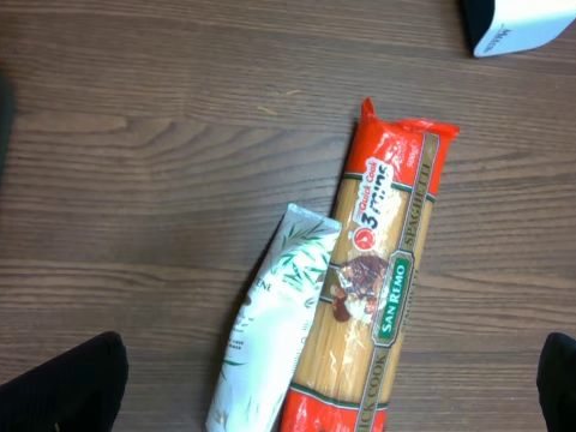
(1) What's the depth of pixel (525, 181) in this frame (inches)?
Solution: 14.1
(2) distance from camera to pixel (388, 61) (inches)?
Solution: 14.0
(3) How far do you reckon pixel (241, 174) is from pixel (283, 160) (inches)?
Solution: 1.5
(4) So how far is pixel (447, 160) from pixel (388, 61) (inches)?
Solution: 4.2
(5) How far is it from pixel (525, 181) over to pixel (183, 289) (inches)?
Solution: 13.1
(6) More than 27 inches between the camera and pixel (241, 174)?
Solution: no
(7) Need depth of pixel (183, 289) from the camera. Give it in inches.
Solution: 13.1
